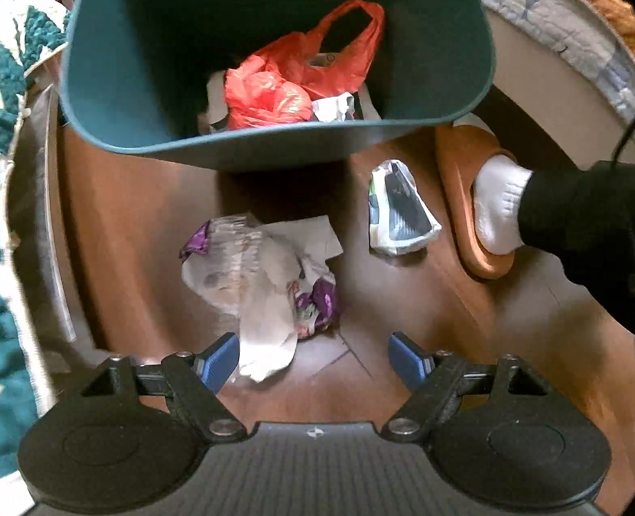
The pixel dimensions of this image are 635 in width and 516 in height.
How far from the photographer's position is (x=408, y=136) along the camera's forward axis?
433mm

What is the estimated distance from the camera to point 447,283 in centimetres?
34.3

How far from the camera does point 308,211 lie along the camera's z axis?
0.36m

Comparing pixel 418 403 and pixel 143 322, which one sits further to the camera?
pixel 143 322

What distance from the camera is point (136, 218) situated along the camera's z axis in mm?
345

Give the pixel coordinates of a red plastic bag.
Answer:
[293,76]

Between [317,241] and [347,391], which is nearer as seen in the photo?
[347,391]

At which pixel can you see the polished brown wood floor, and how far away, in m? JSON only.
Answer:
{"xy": [156, 222], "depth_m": 0.344}

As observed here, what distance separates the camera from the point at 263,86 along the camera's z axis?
0.19m

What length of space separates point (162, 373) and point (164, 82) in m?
0.25

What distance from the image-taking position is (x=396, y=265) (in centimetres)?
34.6

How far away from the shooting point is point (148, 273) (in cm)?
31.8

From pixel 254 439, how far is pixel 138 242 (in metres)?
0.35

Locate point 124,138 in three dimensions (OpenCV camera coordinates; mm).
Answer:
(-120, -75, 150)

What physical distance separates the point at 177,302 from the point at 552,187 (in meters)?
0.42

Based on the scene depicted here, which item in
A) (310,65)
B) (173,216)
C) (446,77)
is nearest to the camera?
(446,77)

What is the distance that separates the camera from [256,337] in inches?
10.37

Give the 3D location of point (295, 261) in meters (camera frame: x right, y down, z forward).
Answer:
(-0.022, 0.003, 0.296)

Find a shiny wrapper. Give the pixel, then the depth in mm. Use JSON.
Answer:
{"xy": [399, 210], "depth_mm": 351}

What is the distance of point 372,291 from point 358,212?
0.333 ft
